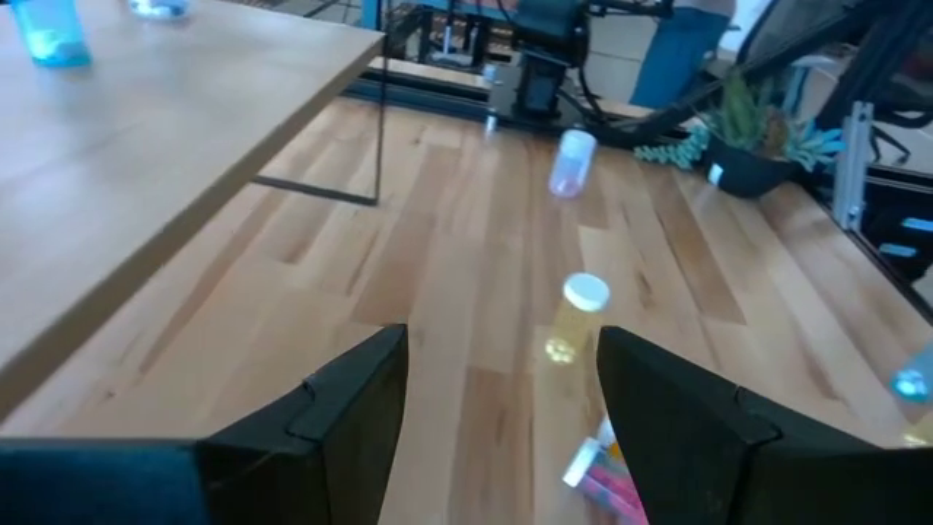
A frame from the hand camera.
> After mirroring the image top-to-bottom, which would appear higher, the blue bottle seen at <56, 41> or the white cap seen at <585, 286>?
the white cap
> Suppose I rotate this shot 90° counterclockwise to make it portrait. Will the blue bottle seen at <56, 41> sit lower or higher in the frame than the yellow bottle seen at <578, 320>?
lower
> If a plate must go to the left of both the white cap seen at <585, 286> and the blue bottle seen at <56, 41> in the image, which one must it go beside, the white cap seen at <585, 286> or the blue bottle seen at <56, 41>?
the blue bottle
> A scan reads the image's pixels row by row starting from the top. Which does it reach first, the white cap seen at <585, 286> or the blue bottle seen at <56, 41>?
the blue bottle
